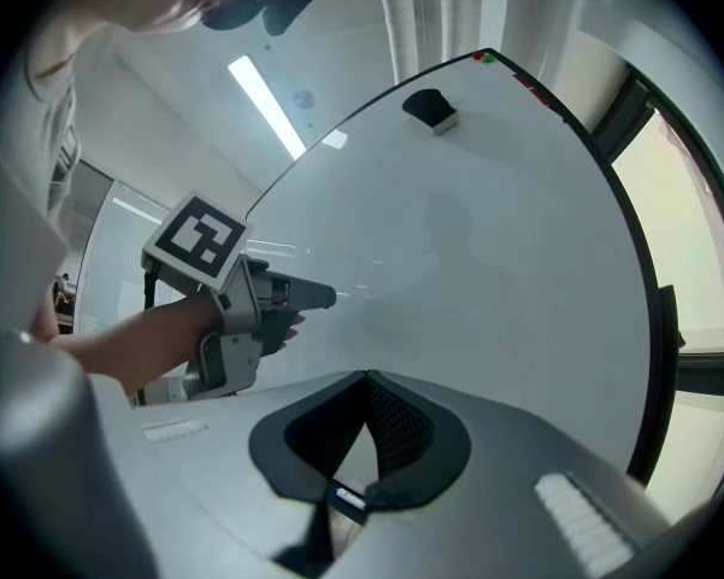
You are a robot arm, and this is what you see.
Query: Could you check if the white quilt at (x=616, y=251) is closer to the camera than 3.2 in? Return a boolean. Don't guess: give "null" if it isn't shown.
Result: null
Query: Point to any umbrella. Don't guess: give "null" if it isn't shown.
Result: null
